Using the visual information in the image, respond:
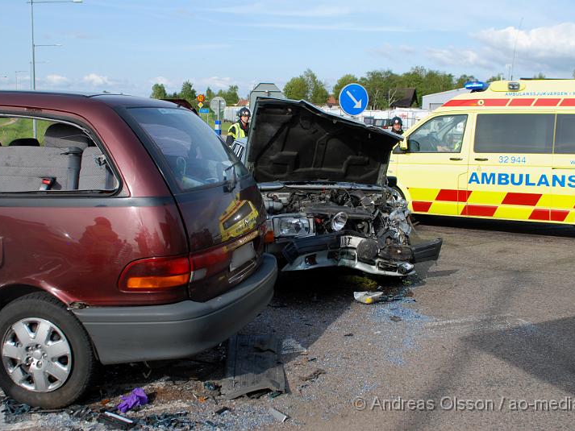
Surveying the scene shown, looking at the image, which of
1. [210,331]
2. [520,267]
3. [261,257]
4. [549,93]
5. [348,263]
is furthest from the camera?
[549,93]

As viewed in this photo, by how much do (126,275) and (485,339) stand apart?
299 centimetres

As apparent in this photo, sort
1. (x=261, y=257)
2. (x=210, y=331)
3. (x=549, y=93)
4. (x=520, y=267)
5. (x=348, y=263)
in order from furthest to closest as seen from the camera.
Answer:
(x=549, y=93)
(x=520, y=267)
(x=348, y=263)
(x=261, y=257)
(x=210, y=331)

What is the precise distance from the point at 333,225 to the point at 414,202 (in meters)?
4.00

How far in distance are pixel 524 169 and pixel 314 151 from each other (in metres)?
3.83

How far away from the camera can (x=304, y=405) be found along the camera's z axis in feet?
11.6

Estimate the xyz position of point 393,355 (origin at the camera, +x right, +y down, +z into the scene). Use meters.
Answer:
(0.81, 1.06, 4.32)

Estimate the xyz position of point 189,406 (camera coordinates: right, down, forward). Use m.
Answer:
(-0.60, 1.17, 3.53)

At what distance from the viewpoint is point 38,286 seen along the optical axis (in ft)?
10.7

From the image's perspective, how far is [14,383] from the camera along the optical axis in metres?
3.45

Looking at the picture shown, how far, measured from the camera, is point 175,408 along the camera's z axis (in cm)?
351

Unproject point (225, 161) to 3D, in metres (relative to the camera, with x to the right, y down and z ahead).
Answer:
(-0.45, -0.39, 4.15)

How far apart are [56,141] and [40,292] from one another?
998 mm

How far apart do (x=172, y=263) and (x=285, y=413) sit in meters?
1.15

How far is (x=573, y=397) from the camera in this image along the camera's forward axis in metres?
3.65

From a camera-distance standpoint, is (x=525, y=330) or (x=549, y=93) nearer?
(x=525, y=330)

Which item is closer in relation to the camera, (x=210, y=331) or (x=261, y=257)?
(x=210, y=331)

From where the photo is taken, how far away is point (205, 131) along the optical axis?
422cm

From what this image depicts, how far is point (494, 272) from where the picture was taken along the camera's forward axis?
682 cm

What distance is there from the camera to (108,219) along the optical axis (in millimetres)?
3150

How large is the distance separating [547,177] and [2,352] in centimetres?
757

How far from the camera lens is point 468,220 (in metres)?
10.6

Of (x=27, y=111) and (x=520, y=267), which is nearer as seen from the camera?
(x=27, y=111)
